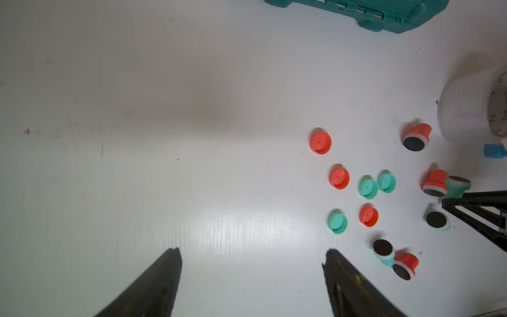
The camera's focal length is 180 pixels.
- How far is the green cap at (386, 182) displaced sideways from the gripper fingers? Tell me briefly.
- Just about 19.5 cm to the right.
- Required end-effector translation to the red cap at (321, 139)? Reply in plain English.
- To get to the red cap at (321, 139): 8.7 cm to the right, 0.6 cm up and 14.8 cm forward.
- How far should I advance the hand so its fingertips are level with the green cap at (386, 182)? Tell me briefly.
- 15.3 cm from the fingertips.
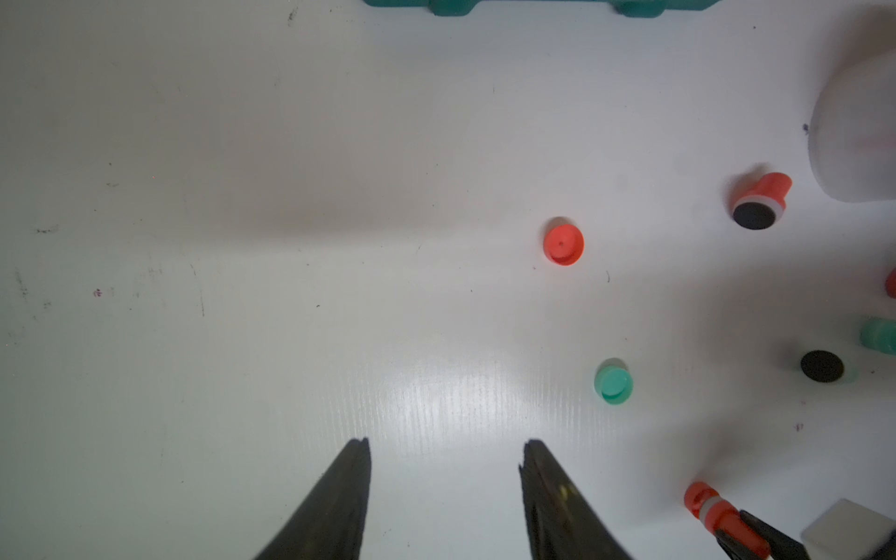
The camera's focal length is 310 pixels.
- How far is the small red cap at (564, 241) displaced sideways from the gripper fingers? Tell me briefly.
- Just about 8.2 cm to the right.
- How far should I advance the hand so its fingertips are level with the small red cap at (564, 241)? Tell me briefly.
- 14.2 cm from the fingertips.
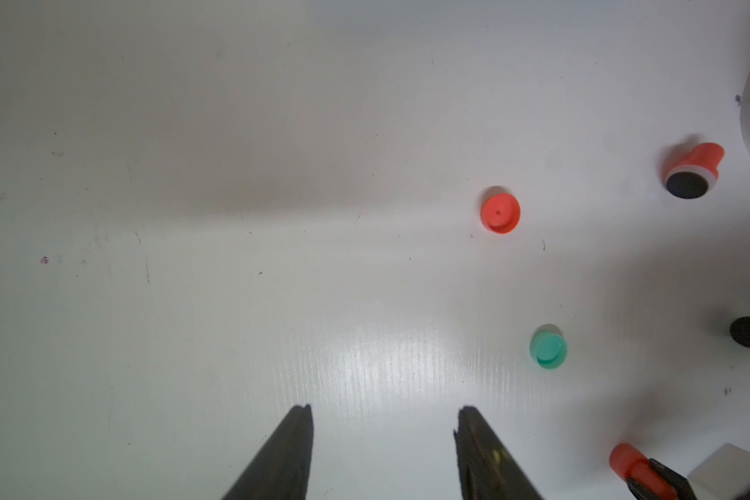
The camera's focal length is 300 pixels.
- How far is the small red cap at (500, 209) displaced sideways from the gripper fingers? Tell me briefly.
- Just about 8.2 cm to the right.
- How far should I advance the hand so its fingertips are level with the small red cap at (500, 209)? Tell me briefly.
- 13.9 cm from the fingertips.
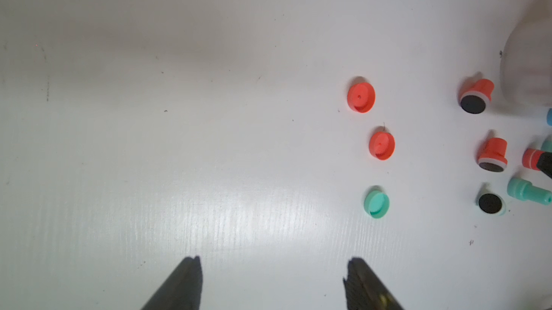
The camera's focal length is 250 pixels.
- How far is the tape roll at (551, 53) displaced sideways from the gripper fingers? Tell me briefly.
- Just about 29.0 cm to the right.
- How far should I advance the hand so its fingertips are level with the tape roll at (551, 53)? Tell me briefly.
- 20.5 cm from the fingertips.
